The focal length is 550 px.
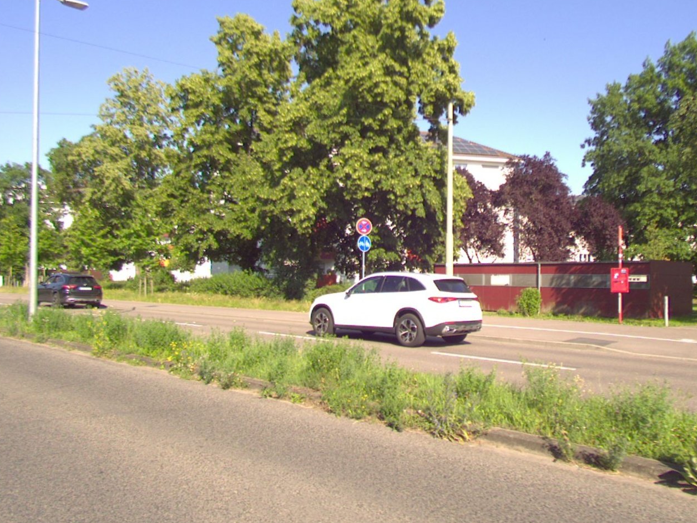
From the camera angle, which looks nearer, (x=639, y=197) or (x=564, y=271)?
(x=564, y=271)

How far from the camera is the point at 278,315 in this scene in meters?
21.6

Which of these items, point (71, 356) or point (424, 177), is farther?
point (424, 177)

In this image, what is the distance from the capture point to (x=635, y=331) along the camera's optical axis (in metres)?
14.5

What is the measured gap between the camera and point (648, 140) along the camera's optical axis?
46.7 meters

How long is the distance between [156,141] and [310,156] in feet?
72.7

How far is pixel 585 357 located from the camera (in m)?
10.5

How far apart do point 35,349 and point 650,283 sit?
63.5ft

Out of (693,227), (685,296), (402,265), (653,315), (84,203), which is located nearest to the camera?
(653,315)

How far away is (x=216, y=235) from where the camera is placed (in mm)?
38178

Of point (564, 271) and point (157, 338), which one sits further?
point (564, 271)

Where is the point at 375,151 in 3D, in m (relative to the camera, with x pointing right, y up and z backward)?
(1.39, 5.28, -27.43)

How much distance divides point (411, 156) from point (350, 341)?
629 inches

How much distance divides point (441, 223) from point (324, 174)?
25.6 ft

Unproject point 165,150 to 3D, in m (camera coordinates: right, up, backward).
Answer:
(-14.67, 8.74, -47.00)

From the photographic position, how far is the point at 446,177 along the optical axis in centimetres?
2574

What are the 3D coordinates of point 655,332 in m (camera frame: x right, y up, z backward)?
(8.27, -1.87, -14.09)

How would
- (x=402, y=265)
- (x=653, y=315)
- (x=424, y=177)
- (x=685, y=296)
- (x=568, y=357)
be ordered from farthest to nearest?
1. (x=402, y=265)
2. (x=424, y=177)
3. (x=685, y=296)
4. (x=653, y=315)
5. (x=568, y=357)

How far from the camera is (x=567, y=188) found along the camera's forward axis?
39.8 meters

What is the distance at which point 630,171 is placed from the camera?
5067cm

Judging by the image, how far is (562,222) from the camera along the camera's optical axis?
33438mm

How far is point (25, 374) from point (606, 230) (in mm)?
34892

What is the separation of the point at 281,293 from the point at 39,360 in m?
20.6
